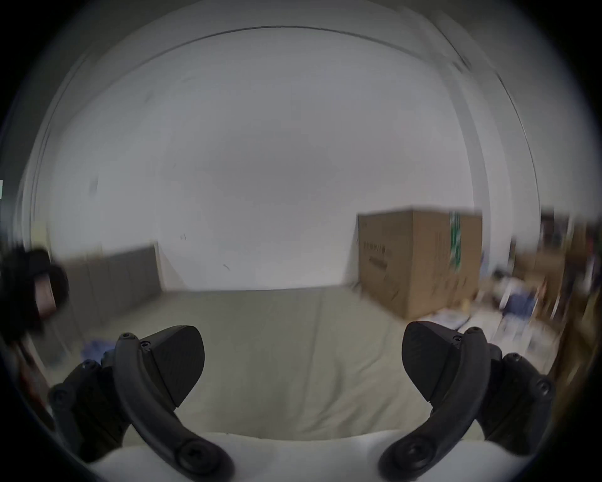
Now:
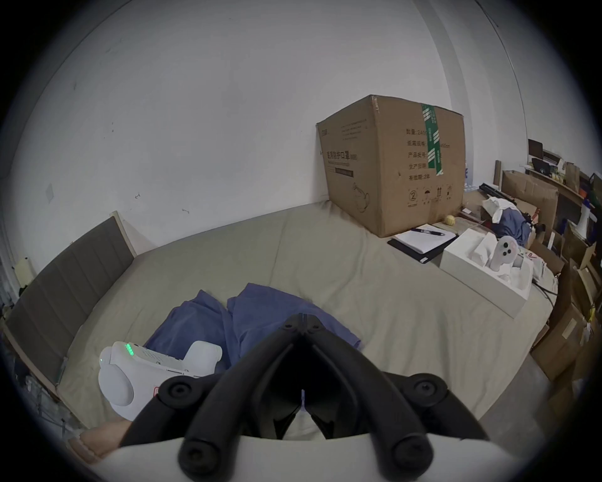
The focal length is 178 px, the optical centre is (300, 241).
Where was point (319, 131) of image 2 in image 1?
[359, 222]
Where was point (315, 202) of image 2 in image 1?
[346, 284]
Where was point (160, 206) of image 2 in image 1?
[202, 255]
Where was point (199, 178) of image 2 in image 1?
[247, 242]
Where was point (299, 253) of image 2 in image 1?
[335, 331]
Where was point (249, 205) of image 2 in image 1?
[286, 277]
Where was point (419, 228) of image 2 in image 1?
[439, 311]
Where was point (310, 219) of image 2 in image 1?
[343, 301]
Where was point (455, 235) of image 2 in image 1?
[468, 317]
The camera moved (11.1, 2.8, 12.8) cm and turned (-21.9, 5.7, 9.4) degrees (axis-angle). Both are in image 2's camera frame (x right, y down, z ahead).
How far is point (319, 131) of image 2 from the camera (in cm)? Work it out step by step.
Same point in image 1: (359, 222)
Lens distortion: too large to triangulate
Depth ≈ 95.1 cm
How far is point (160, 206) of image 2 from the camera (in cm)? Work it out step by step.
Same point in image 1: (202, 255)
Lens distortion: too large to triangulate
Depth ≈ 94.1 cm
